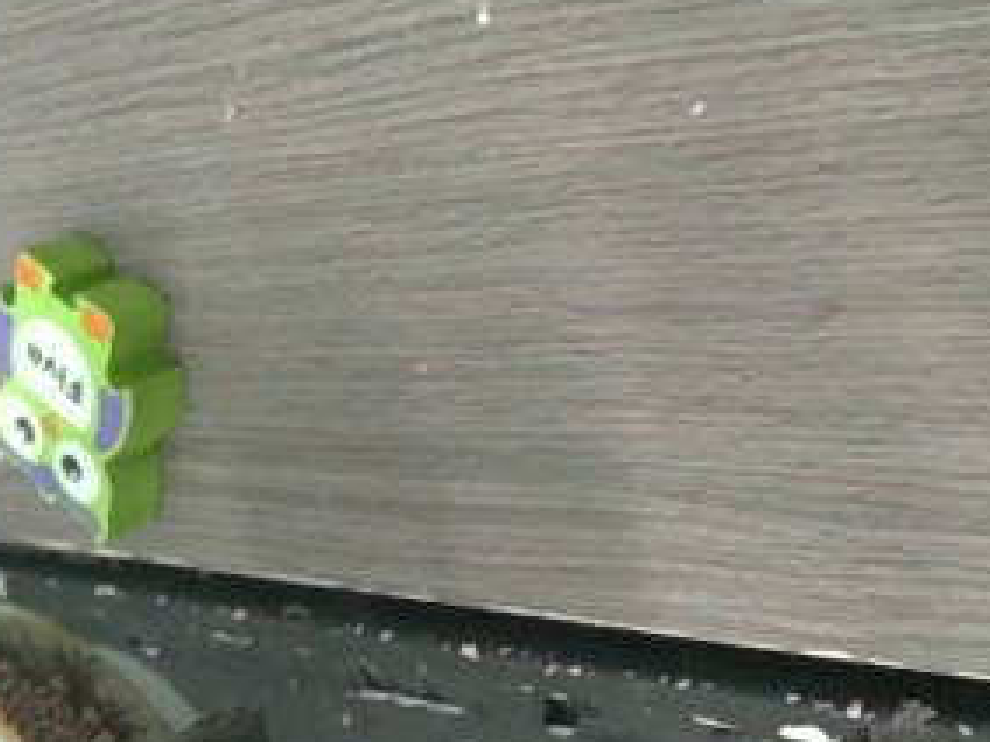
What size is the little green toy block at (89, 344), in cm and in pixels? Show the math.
Actual span ≈ 7.1 cm
Endpoints: (89, 239), (89, 516)
Apparent span = 516 - 239 = 277 px
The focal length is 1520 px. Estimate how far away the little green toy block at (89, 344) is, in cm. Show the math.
Distance from the camera = focal length × actual span / apparent span = 1520 × 7.1 / 277 = 39.0 cm
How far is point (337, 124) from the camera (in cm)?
31.9
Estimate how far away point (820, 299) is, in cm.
26.9
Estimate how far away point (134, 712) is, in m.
0.246
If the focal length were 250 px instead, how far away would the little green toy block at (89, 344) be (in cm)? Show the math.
Distance from the camera = focal length × actual span / apparent span = 250 × 7.1 / 277 = 6.4 cm
